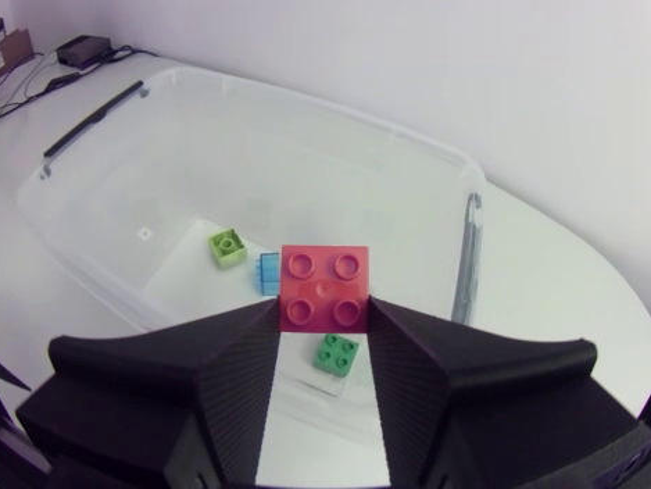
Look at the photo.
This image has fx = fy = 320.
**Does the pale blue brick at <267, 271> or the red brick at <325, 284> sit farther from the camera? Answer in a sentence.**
From the camera's viewpoint, the farther of the pale blue brick at <267, 271> and the red brick at <325, 284> is the pale blue brick.

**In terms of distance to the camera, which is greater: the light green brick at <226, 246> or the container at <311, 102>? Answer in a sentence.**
Of the light green brick at <226, 246> and the container at <311, 102>, the camera is farther from the light green brick.

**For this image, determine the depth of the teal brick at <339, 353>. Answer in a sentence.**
From the lens, the teal brick at <339, 353> is about 26.0 cm away.

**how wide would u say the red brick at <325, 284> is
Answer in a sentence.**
For the red brick at <325, 284>, the width is 3.0 cm.

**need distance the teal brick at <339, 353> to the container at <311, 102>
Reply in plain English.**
Straight-line distance, the teal brick at <339, 353> to the container at <311, 102>: 20.8 cm.

